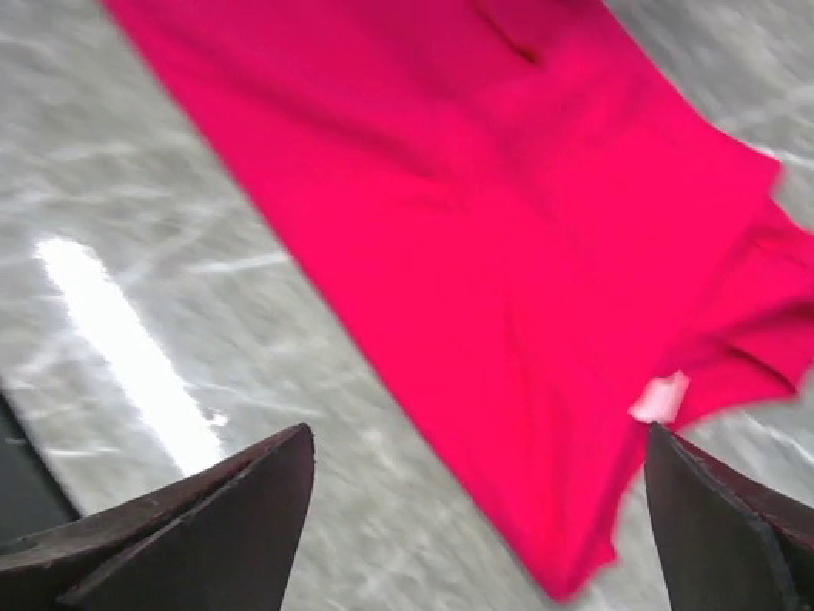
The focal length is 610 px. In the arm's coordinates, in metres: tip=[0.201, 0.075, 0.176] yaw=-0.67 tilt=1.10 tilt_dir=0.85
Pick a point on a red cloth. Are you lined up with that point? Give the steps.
Red cloth: at (524, 227)
Spot straight below the gripper: (454, 474)
Offset right in the picture ~ 0.037 m
Offset up in the picture ~ 0.137 m
Picture right, in the arm's axes = (cos(yaw), sin(yaw)) = (cos(-0.67), sin(-0.67)) = (0.784, -0.621)
Picture up, in the arm's axes = (-sin(yaw), cos(yaw)) = (0.621, 0.784)
Move = offset right * picture right + offset up * picture up = 0.037 * (0.784, -0.621) + 0.137 * (0.621, 0.784) = (0.114, 0.084) m
Goal = tip + move = (0.201, 0.075) + (0.114, 0.084) = (0.315, 0.159) m
Distance to move = sqrt(0.114**2 + 0.084**2) = 0.142 m
Lined up (within 0.02 m)? 0.142 >= 0.02, so no
